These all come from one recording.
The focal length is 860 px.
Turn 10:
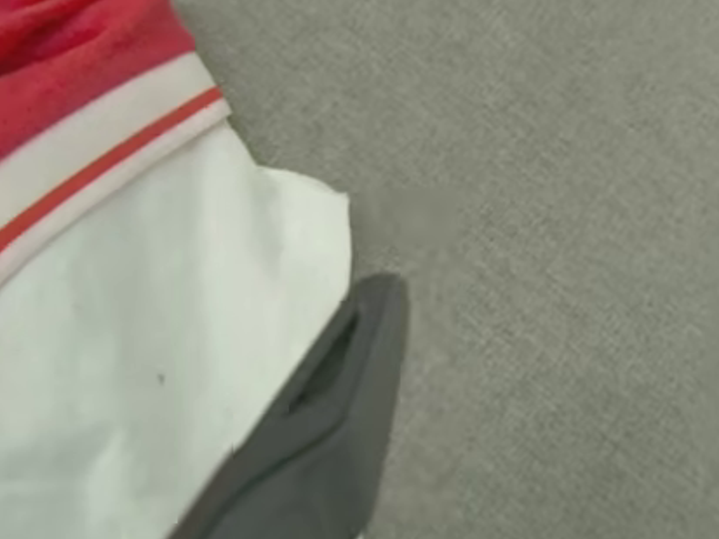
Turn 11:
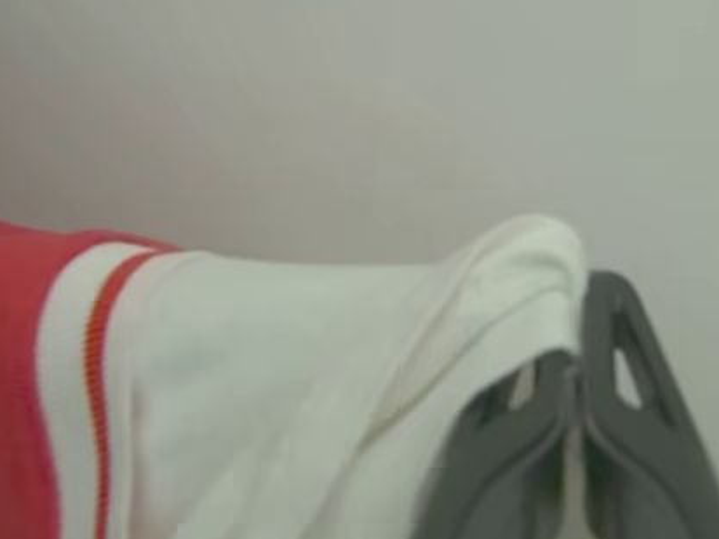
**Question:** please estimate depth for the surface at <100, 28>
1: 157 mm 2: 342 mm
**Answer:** 2

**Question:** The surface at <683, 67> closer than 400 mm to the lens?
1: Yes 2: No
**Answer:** 1

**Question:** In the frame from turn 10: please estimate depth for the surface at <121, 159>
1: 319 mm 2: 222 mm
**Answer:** 2

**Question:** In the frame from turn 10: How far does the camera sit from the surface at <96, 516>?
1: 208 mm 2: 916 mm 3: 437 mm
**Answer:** 1

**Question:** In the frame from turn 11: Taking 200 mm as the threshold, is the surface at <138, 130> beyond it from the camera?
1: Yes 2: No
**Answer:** 1

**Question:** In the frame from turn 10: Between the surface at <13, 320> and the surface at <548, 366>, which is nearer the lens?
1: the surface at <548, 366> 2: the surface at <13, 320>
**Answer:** 2

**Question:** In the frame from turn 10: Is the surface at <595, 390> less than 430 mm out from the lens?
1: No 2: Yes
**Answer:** 2

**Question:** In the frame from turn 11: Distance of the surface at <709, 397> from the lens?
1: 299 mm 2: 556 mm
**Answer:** 1

